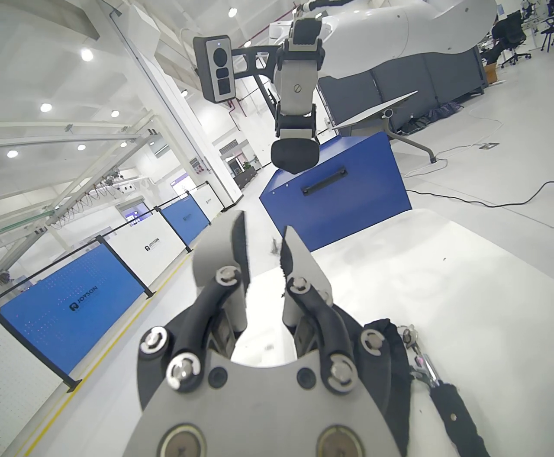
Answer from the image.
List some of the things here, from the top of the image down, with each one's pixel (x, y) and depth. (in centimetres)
- gray partition panel: [453, 76], 313.6 cm
- gray partition panel: [394, 78], 324.8 cm
- gray partition panel: [346, 98], 344.3 cm
- white folding table: [384, 111], 196.7 cm
- blue metal box: [356, 184], 61.2 cm
- white partition panel: [204, 196], 602.0 cm
- blue partition panel: [185, 215], 494.2 cm
- white partition panel: [148, 247], 366.7 cm
- blue partition panel: [64, 315], 218.1 cm

